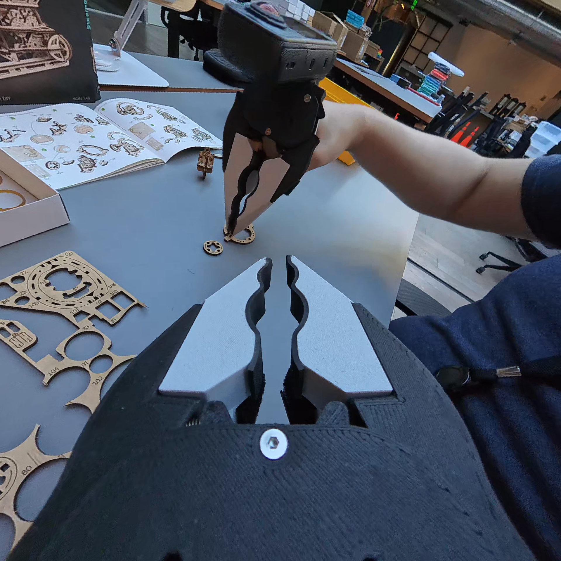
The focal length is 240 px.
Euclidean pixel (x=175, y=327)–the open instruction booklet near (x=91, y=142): 13.5 inches
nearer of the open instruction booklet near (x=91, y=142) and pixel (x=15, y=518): pixel (x=15, y=518)
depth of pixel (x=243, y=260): 10.9 inches
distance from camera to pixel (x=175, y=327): 3.4 inches
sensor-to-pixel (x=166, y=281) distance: 8.8 inches
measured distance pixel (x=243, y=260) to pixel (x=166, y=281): 3.4 inches
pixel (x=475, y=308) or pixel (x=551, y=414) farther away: pixel (x=475, y=308)
